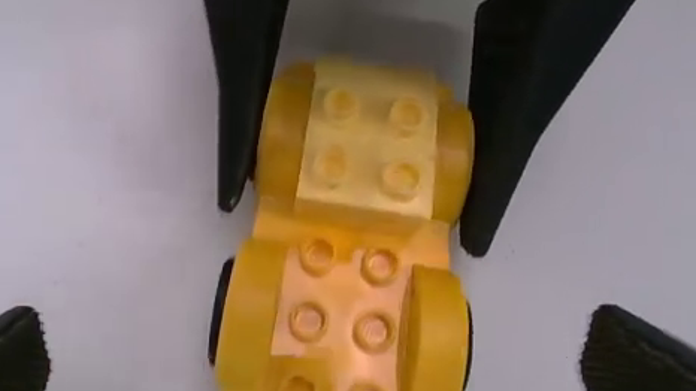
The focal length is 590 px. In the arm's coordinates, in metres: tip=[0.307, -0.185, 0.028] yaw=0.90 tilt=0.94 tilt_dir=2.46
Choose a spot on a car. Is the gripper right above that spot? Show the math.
Car: pixel (350, 229)
Spot straight below the gripper: (318, 362)
Offset right in the picture ~ 0.009 m
Offset up in the picture ~ 0.031 m
Picture right, in the arm's axes = (cos(yaw), sin(yaw)) = (cos(0.90), sin(0.90)) = (0.622, 0.783)
Picture up, in the arm's axes = (-sin(yaw), cos(yaw)) = (-0.783, 0.622)
Move = offset right * picture right + offset up * picture up = 0.009 * (0.622, 0.783) + 0.031 * (-0.783, 0.622) = (-0.019, 0.026) m
New position = tip + move = (0.307, -0.185) + (-0.019, 0.026) = (0.288, -0.159) m
Length of the move = sqrt((-0.019)**2 + 0.026**2) = 0.032 m
Lined up (within 0.02 m)? 0.032 >= 0.02, so no
